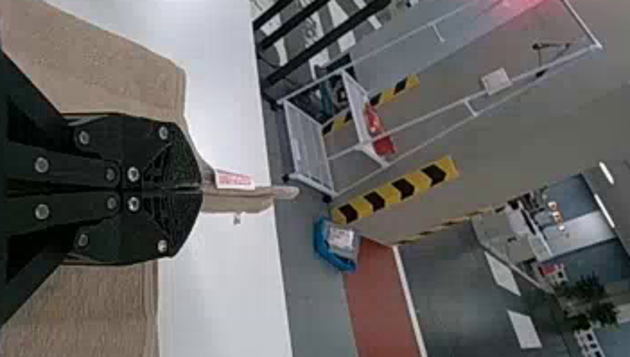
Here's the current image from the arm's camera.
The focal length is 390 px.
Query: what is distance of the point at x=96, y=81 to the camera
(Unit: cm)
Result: Approximately 39.6 cm.
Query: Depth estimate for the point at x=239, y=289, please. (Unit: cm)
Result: Approximately 43.6 cm.
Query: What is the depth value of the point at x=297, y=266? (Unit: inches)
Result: Approximately 75.5 in.
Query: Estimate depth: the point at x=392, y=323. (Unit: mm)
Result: Approximately 2488 mm.
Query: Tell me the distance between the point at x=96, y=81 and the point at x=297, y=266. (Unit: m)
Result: Approximately 1.615 m.
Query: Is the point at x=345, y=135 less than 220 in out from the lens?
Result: Yes.
